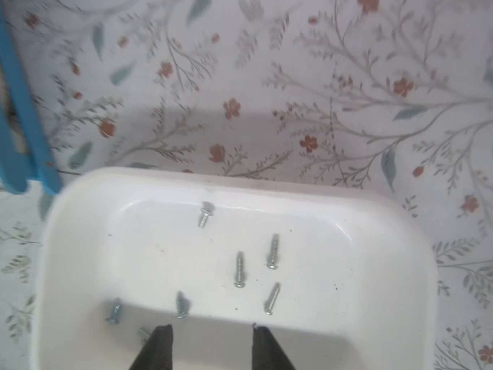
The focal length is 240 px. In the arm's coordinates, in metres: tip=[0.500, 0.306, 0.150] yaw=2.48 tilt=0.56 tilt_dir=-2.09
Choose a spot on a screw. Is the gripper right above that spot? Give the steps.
Screw: pixel (270, 303)
Going straight down, the gripper lands at: (224, 279)
Error right in the image: about 0.039 m
Error up in the image: about -0.018 m
Image right, in the arm's axes = (cos(yaw), sin(yaw)) = (cos(2.48), sin(2.48)) = (-0.789, 0.614)
Image up, in the arm's axes = (-sin(yaw), cos(yaw)) = (-0.614, -0.789)
Move = error right * image right + error up * image up = 0.039 * (-0.789, 0.614) + (-0.018) * (-0.614, -0.789) = (-0.020, 0.038) m
Goal = tip + move = (0.500, 0.306) + (-0.020, 0.038) = (0.480, 0.344) m
Distance to move = sqrt((-0.020)^2 + 0.038^2) = 0.043 m
Lined up (within 0.02 m)? 0.043 >= 0.02, so no
